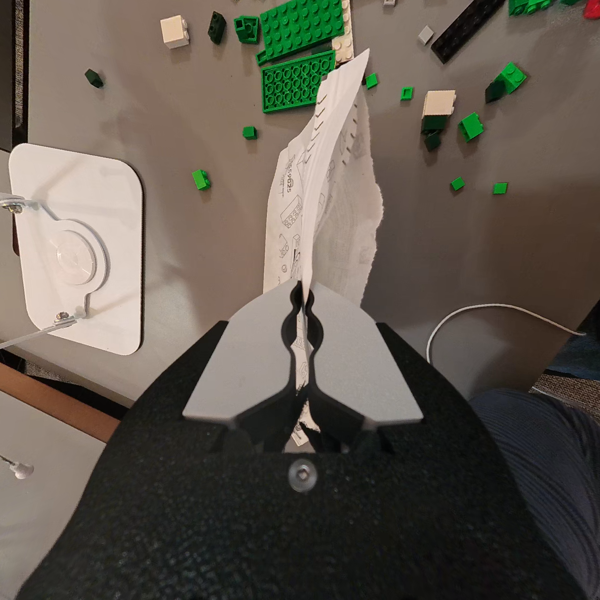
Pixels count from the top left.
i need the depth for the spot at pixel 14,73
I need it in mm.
Approx. 259 millimeters
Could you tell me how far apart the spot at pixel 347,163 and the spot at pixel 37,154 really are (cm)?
Approx. 35.6 centimeters
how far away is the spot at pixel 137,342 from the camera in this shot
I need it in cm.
Approx. 31.3 centimeters
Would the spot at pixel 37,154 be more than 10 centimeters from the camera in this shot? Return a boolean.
True
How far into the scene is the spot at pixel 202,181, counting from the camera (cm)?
Approx. 24.3 centimeters
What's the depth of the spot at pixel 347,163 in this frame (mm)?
Approx. 122 millimeters
